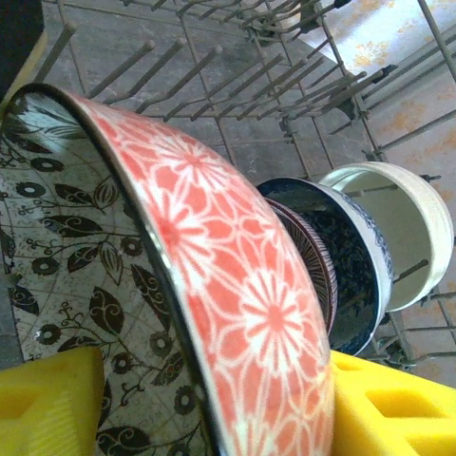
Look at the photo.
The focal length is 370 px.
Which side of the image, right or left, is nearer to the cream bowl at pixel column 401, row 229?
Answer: Right.
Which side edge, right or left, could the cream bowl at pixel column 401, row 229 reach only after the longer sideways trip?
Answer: Left.
